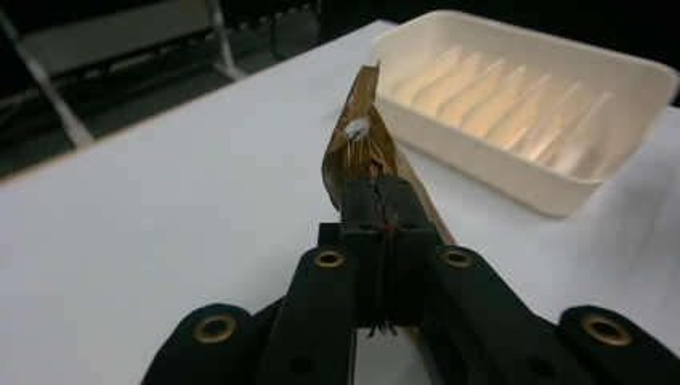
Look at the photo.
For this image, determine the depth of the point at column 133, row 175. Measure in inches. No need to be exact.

13 inches.

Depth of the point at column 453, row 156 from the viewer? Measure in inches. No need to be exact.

13 inches.

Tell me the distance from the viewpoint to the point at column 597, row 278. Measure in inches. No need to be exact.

10 inches.

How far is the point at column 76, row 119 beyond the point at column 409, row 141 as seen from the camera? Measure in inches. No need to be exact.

41 inches.

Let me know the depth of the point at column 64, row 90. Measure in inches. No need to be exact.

67 inches.

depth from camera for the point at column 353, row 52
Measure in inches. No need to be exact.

21 inches.

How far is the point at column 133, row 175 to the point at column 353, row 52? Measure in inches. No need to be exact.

14 inches.

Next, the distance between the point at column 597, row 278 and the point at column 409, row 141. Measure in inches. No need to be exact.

8 inches.

